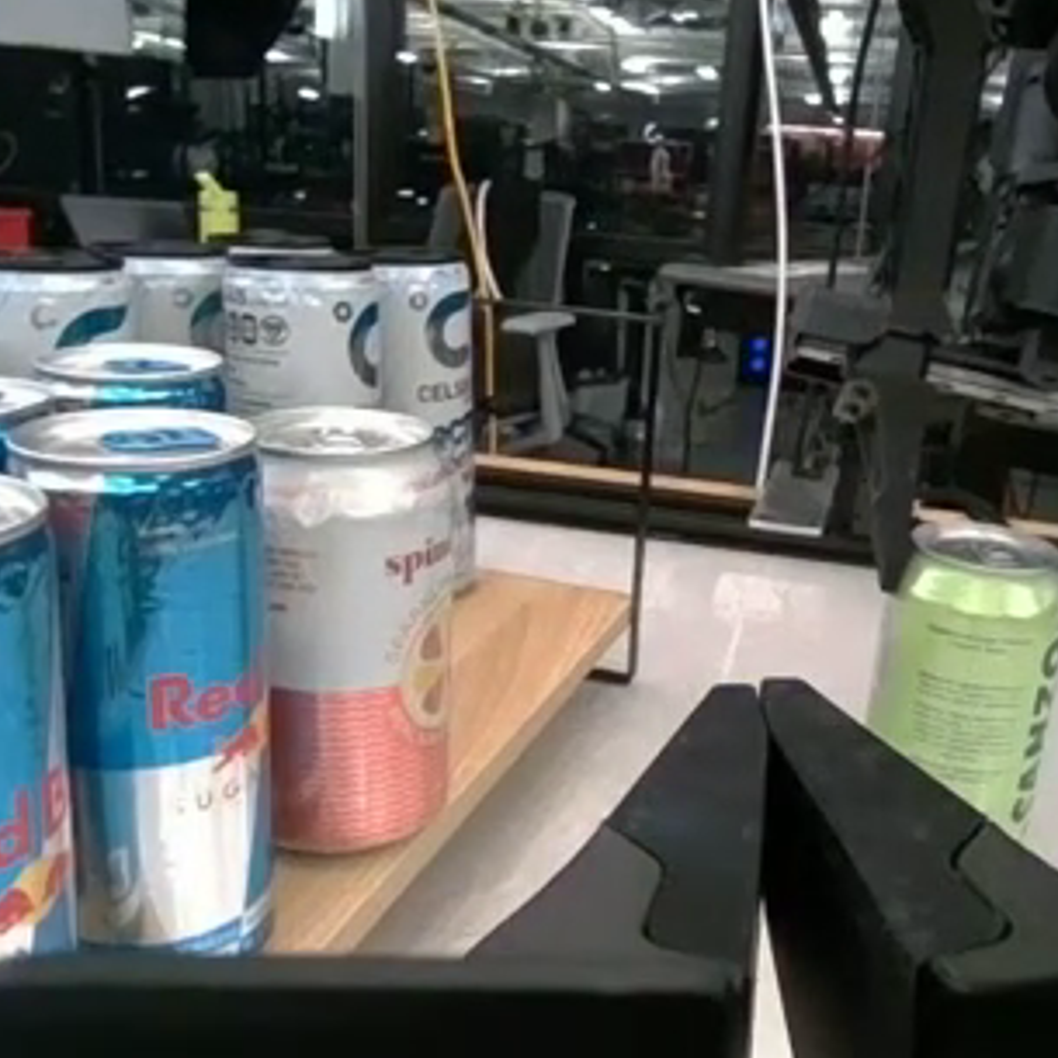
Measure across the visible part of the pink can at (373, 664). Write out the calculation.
Physical span ≈ 12.3 cm
Endpoints: (361, 411), (383, 844)
Span in the image = √((383 - 361)² + (844 - 411)²) = 434 px
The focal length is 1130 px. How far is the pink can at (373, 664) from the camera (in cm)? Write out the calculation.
Depth = focal length × physical span / span in the image = 1130 × 12.3 / 434 = 32.0 cm
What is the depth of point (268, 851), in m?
0.28
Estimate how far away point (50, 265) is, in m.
0.37
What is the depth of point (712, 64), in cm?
327.4
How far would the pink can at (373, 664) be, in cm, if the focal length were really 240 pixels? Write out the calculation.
Depth = focal length × physical span / span in the image = 240 × 12.3 / 434 = 6.8 cm
